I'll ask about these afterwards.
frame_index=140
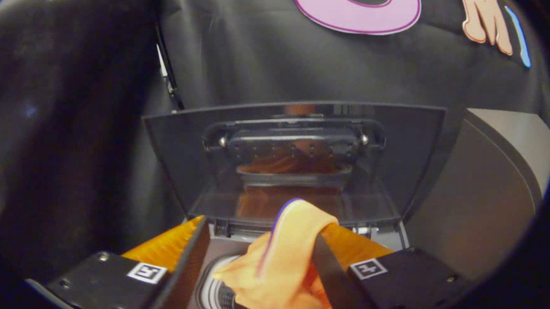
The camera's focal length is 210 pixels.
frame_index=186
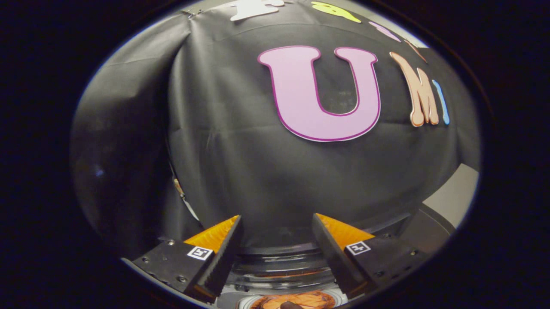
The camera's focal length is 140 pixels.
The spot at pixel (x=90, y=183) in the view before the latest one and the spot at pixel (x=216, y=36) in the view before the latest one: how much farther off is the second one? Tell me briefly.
12.5 cm behind.

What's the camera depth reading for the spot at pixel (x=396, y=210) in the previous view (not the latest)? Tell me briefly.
29.3 cm.

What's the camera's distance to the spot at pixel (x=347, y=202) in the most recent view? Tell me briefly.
Estimated at 36.4 cm.

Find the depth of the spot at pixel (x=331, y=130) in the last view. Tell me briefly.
32.3 cm or so.

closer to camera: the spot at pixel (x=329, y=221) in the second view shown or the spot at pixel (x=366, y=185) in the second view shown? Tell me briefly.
the spot at pixel (x=329, y=221) in the second view shown

